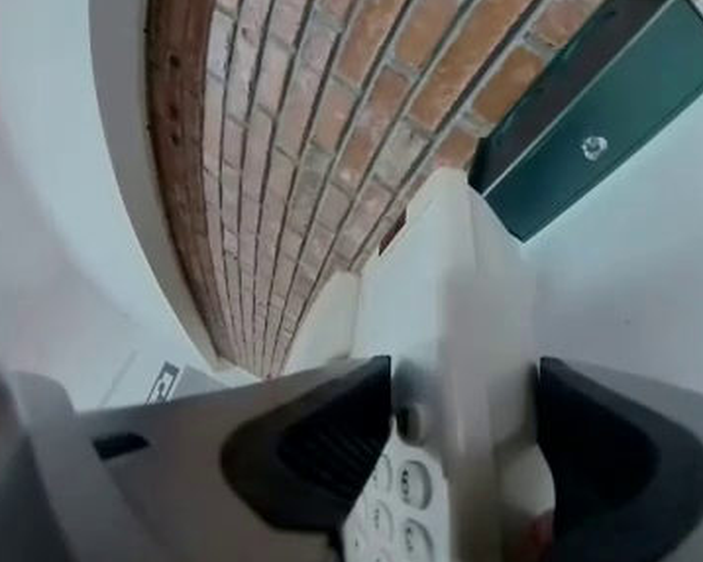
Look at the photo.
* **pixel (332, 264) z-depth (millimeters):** 726
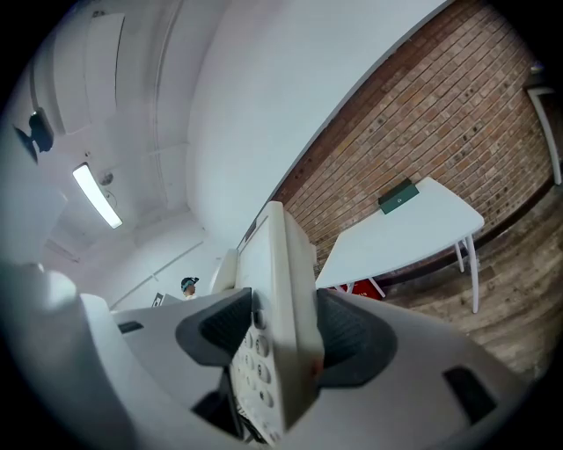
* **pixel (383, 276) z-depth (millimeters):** 1053
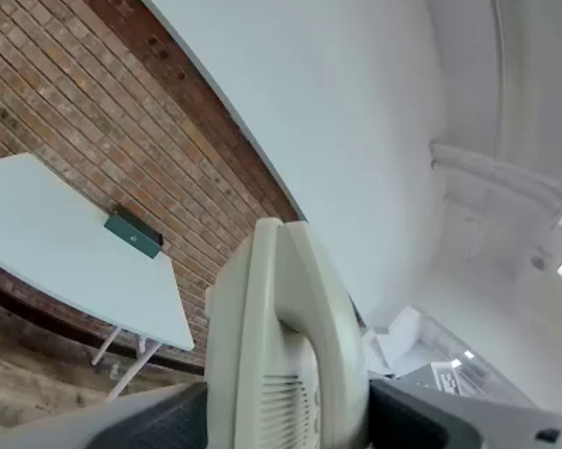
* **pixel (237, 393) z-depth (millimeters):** 60
